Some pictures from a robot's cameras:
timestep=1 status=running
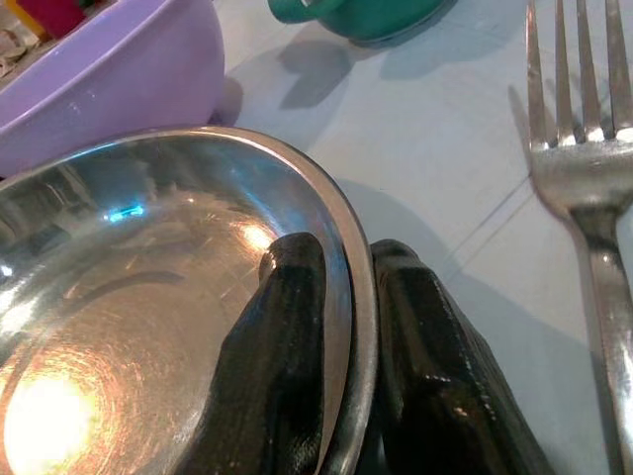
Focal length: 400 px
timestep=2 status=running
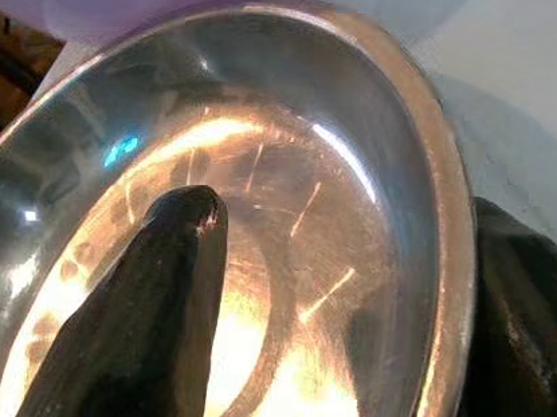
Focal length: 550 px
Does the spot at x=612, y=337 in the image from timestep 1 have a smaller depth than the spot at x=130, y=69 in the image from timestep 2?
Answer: Yes.
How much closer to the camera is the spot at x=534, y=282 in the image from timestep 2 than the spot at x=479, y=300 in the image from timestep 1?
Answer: 2.7 cm.
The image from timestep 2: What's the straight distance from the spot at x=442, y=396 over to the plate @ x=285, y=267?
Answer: ~7.1 cm.
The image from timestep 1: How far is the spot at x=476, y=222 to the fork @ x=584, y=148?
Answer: ~3.3 cm.
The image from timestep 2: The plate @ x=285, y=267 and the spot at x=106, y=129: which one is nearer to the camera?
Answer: The plate @ x=285, y=267.
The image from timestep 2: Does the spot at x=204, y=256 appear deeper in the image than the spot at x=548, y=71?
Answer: No.
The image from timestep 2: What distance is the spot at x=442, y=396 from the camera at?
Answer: ~6.6 cm.
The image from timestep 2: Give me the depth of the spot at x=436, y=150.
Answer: ~8.8 cm.
